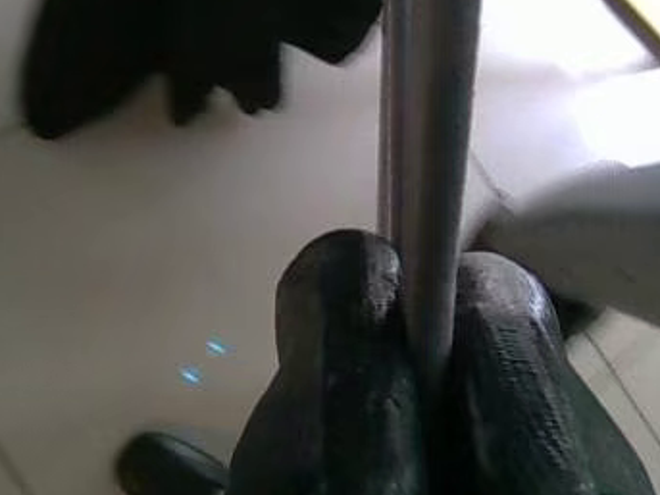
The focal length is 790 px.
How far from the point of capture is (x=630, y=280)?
0.364 m

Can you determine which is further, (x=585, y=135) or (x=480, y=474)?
(x=585, y=135)

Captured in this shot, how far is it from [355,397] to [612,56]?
93.5cm

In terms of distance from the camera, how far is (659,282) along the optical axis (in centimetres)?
34.7

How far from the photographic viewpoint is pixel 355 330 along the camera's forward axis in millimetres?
72

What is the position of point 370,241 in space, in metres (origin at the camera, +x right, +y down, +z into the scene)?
(0.004, -0.001, 0.085)

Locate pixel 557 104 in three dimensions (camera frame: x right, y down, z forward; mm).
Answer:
(259, -163, 879)

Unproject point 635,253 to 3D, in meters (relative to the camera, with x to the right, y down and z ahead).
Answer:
(0.138, 0.003, 0.351)

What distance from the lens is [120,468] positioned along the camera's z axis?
67.1cm

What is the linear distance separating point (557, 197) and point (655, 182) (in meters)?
0.062

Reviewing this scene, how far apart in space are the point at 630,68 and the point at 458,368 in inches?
36.66

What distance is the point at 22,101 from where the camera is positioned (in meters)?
0.724

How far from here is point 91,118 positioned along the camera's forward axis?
0.744 meters

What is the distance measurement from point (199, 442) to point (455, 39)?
676 mm

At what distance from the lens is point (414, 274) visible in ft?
0.231

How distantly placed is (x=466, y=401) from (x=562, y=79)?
880 mm

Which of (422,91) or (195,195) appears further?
(195,195)

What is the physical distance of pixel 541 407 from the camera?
0.219ft

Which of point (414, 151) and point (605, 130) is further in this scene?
point (605, 130)

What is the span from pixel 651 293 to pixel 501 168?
0.510 m

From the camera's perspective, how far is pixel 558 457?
0.207 ft
